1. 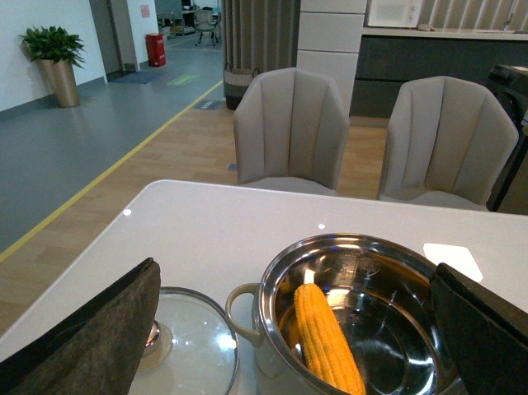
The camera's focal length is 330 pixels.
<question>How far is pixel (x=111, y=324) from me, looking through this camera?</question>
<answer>Roughly 7.3 cm.</answer>
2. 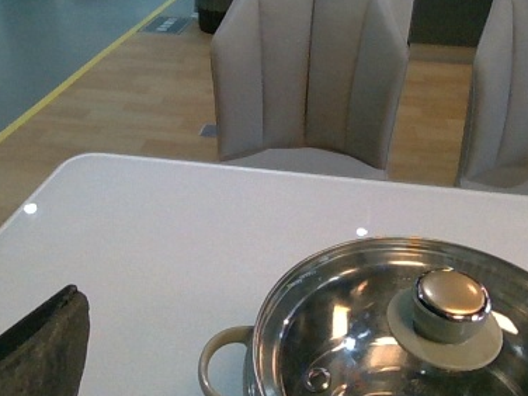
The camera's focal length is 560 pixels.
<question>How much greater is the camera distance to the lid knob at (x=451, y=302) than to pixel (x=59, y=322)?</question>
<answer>Roughly 23.4 cm.</answer>
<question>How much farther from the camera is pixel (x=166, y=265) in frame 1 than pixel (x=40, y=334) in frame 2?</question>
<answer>52.7 cm.</answer>
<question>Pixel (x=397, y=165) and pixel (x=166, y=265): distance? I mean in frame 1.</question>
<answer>Roughly 108.0 cm.</answer>
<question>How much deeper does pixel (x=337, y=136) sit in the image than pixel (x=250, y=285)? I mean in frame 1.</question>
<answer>Roughly 93.0 cm.</answer>
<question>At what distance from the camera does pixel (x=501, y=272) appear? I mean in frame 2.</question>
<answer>Roughly 43.0 cm.</answer>
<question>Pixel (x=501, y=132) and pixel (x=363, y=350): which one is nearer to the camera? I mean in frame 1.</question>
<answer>Pixel (x=363, y=350).</answer>
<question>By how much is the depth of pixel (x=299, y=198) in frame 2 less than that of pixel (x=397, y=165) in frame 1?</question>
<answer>57.2 cm.</answer>
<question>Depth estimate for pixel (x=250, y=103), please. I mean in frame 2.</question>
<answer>Roughly 145.6 cm.</answer>
